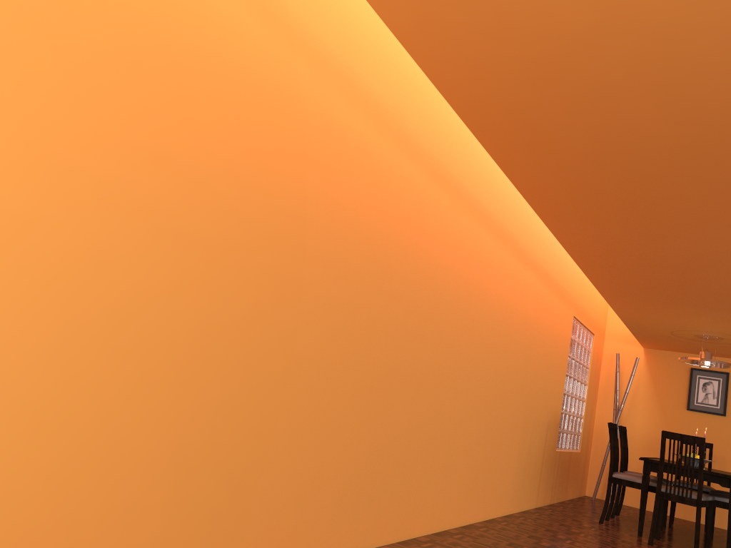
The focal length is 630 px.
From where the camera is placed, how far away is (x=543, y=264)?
4.92m

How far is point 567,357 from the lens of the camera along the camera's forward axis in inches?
229

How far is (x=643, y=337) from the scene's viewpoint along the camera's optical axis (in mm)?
6406

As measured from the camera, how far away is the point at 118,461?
164 centimetres

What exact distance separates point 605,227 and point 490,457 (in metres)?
1.75

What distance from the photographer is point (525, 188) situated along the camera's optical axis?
290cm

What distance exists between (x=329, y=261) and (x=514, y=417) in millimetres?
2691

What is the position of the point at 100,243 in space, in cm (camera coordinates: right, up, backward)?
(-65, 7, -155)

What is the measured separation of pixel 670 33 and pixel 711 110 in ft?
1.46

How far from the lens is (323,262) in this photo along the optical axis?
7.78 ft

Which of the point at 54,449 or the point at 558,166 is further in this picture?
the point at 558,166

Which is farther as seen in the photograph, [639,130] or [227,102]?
[639,130]

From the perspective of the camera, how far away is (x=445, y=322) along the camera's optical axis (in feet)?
11.1

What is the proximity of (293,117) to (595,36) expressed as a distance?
3.22 feet

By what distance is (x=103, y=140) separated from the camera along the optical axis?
5.04 feet

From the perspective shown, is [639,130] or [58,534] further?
[639,130]

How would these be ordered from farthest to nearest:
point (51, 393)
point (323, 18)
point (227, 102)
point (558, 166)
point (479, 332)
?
point (479, 332), point (558, 166), point (323, 18), point (227, 102), point (51, 393)

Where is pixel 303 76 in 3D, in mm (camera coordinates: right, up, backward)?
(-216, 682, -2187)

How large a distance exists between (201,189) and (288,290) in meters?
0.53

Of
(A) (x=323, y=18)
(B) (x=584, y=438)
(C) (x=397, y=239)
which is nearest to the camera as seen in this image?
(A) (x=323, y=18)

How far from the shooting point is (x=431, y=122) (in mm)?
3067

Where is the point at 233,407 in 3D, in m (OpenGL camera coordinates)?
(-0.42, -0.42, -2.00)

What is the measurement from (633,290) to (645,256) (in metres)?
0.93
